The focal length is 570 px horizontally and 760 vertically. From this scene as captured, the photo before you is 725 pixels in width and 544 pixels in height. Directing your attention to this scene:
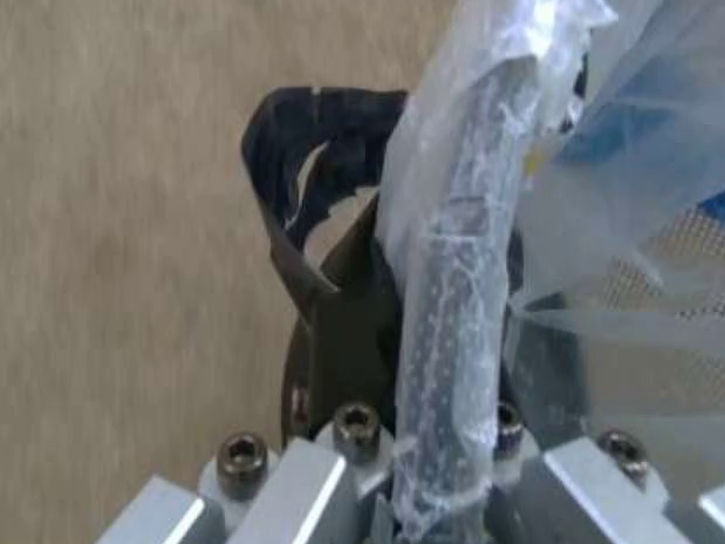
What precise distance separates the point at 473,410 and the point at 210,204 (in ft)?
1.216

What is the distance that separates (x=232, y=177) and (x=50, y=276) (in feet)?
0.464

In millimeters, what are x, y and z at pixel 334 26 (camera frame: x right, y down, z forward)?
(-26, -167, 521)

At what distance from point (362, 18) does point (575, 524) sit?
498mm

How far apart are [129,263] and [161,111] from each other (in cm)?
9.8

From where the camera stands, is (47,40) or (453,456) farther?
(47,40)

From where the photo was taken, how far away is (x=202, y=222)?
0.426 m

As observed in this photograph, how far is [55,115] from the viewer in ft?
1.338

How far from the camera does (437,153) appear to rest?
101 millimetres

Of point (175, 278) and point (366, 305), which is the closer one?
point (366, 305)

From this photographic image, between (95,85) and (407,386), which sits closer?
(407,386)

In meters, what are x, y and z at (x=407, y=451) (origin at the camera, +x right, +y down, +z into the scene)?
(0.007, 0.022, 0.092)

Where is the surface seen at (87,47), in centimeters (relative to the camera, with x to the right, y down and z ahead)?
(-21.2, -13.0, 43.0)

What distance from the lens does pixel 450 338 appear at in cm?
9.3

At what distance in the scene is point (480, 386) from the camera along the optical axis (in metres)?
0.093

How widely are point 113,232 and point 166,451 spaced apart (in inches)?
4.90

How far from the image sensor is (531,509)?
9.3 centimetres

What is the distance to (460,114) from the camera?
0.320 feet

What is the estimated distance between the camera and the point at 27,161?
15.44 inches

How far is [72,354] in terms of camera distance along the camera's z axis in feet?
1.211

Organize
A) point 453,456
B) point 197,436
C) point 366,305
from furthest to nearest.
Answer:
1. point 197,436
2. point 366,305
3. point 453,456

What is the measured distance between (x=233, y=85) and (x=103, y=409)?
0.722ft

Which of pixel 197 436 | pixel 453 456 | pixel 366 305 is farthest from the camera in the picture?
pixel 197 436
